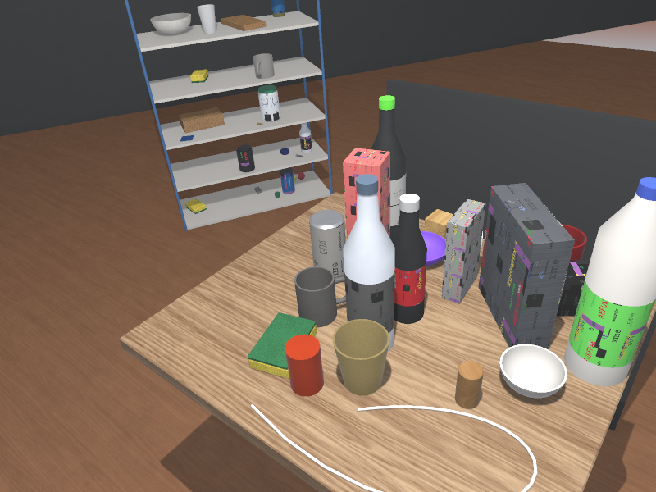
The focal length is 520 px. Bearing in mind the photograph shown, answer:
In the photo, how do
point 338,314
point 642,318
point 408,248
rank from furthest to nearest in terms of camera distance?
point 338,314 → point 408,248 → point 642,318

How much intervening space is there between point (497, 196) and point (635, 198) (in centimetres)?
21.4

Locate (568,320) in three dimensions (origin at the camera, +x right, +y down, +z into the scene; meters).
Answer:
(0.406, 0.125, 0.875)

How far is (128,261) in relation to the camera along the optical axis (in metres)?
2.278

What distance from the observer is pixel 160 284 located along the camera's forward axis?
2.126m

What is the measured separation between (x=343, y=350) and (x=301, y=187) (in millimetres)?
1989

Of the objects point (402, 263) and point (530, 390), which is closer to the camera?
point (530, 390)

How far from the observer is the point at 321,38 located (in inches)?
86.88

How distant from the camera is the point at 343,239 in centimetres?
97.7

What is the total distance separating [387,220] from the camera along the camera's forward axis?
1.031 metres

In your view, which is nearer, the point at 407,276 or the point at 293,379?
the point at 293,379

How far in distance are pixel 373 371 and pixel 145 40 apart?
188.0 centimetres

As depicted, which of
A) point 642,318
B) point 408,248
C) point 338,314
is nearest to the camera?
point 642,318

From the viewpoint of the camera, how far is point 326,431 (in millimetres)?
727

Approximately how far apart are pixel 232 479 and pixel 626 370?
3.421 ft

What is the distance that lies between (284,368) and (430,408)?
0.734ft

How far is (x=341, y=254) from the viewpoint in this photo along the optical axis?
3.233 ft

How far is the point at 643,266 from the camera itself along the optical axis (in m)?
0.636

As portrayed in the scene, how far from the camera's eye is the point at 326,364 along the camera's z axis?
0.830m

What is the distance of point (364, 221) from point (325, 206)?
532 millimetres

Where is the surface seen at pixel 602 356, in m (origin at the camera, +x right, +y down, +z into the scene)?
(0.386, 0.155, 0.730)

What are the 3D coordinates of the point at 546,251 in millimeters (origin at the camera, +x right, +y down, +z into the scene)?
(299, 7, 710)

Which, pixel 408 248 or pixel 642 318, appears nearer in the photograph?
pixel 642 318
